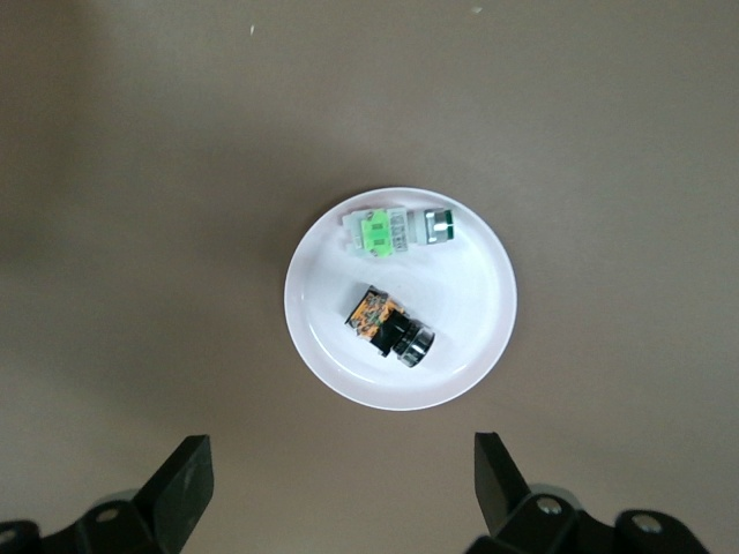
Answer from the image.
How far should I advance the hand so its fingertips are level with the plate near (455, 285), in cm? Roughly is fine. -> 20 centimetres.
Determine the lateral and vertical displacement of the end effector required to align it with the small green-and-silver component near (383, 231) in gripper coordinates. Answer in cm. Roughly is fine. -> Right 2 centimetres / up 7 centimetres.
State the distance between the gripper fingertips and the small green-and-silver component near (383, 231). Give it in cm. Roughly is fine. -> 20 centimetres.
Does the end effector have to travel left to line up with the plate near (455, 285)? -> No.
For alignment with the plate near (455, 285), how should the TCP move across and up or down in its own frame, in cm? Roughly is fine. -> Right 8 centimetres / up 3 centimetres.
